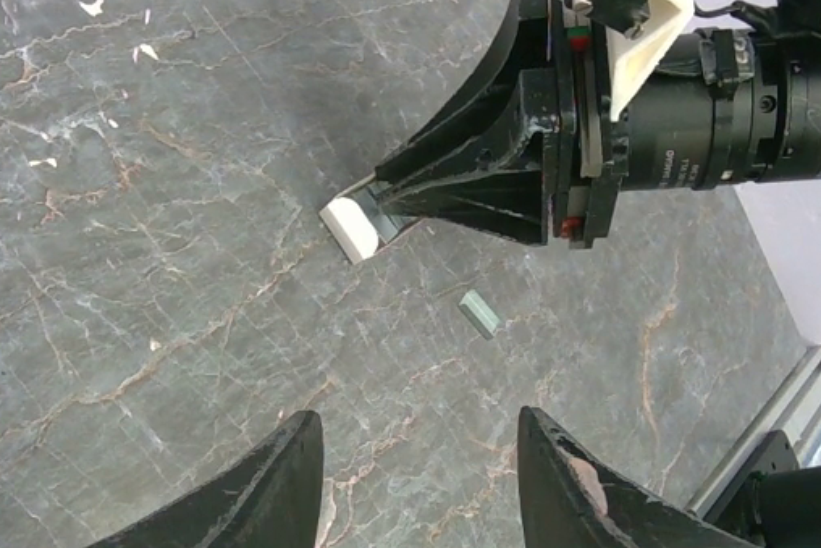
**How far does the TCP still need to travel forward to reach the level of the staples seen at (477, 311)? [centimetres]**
The staples seen at (477, 311) is 17.3cm ahead.

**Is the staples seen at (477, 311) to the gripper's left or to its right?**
Going by the photo, right.

